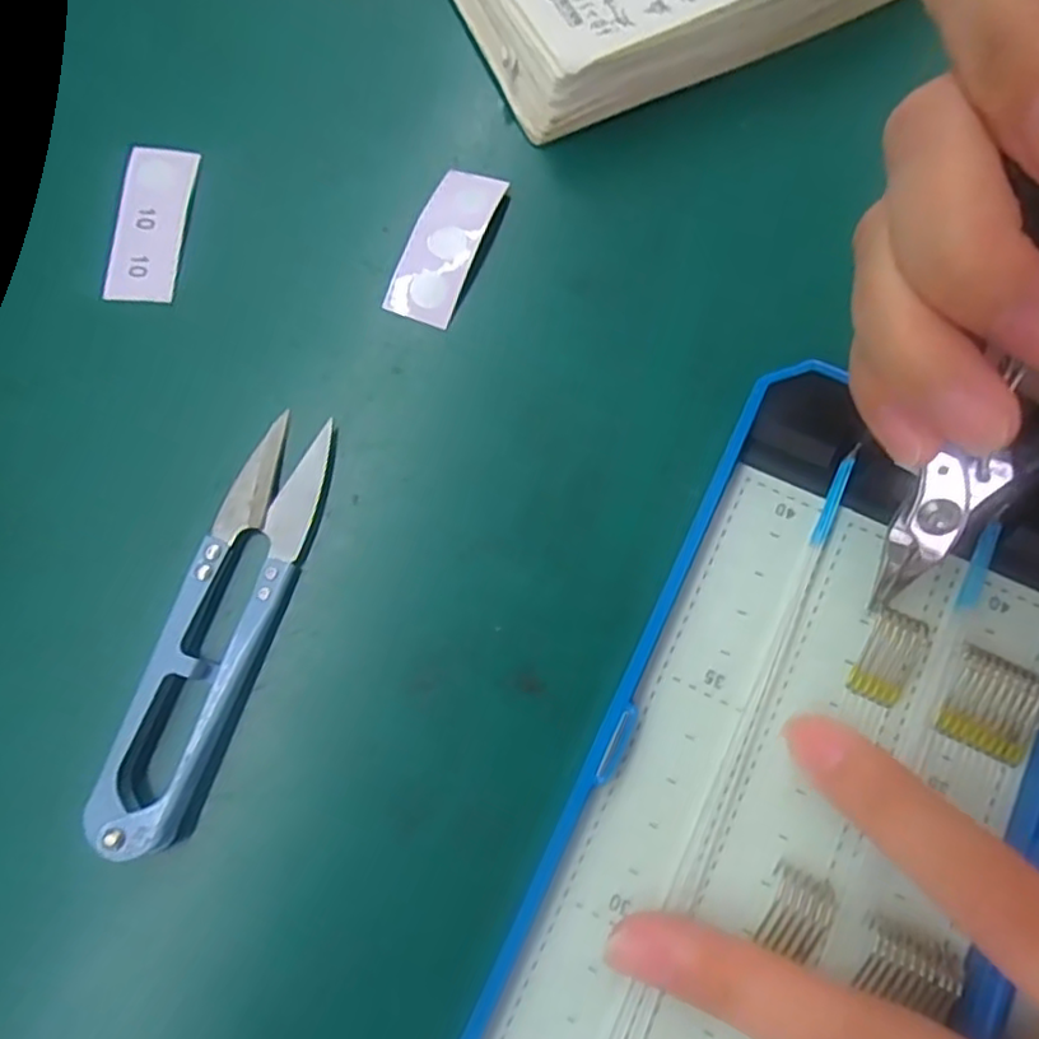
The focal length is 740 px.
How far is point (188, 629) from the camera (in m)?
0.163
